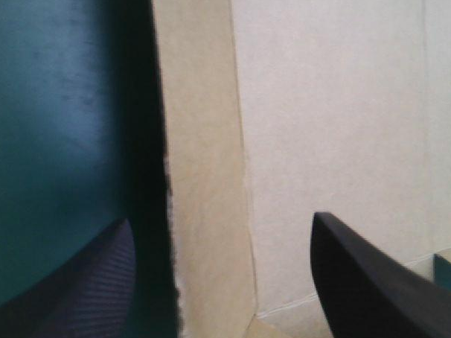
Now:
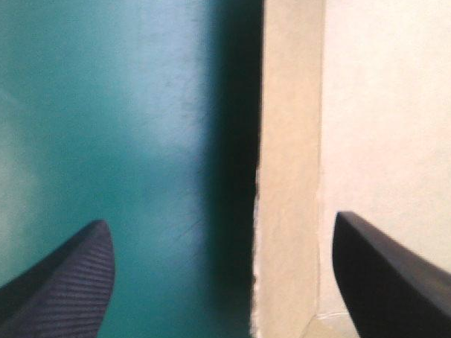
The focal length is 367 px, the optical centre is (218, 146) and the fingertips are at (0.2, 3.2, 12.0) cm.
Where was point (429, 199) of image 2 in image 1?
[359, 178]
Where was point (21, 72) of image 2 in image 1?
out of view
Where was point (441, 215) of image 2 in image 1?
[372, 193]
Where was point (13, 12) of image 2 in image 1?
out of view
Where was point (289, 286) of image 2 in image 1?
[221, 290]
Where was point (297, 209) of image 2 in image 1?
[222, 200]
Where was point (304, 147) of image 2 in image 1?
[223, 128]
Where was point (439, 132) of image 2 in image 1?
[362, 107]
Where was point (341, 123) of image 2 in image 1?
[263, 101]
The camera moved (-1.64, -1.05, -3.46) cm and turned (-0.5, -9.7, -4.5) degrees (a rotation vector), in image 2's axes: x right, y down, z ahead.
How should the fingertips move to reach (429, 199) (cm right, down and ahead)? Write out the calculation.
Same point in image 1: (359, 178)
Lens distortion: small
Corrected for the turn = (359, 178) rotated by (0.5, 9.7, 4.5) degrees = (433, 192)
Shift in y = 192 - 199 = -7 px, too small to triangulate
Depth ≈ 29.1 cm
Right of the camera ≈ 16.5 cm
Down from the camera ≈ 4.2 cm
From the fingertips = (right, down, depth) - fingertips = (16.5, 4.2, 29.1) - (0.2, 3.2, 12.0) = (16.3, 1.0, 17.1) cm
Between the fingers? no
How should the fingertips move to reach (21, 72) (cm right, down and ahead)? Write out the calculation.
Same point in image 1: out of view, so can't triangulate
Depth ≈ 21.6 cm
Right of the camera = (x - centre x) * depth / focal length = (21 - 218) * 21.6 / 367 = -11.6 cm
Down from the camera = (y - centre y) * depth / focal length = (72 - 146) * 21.6 / 367 = -4.4 cm
From the fingertips = (right, down, depth) - fingertips = (-11.6, -4.4, 21.6) - (0.2, 3.2, 12.0) = (-11.8, -7.6, 9.6) cm
Between the fingers? no
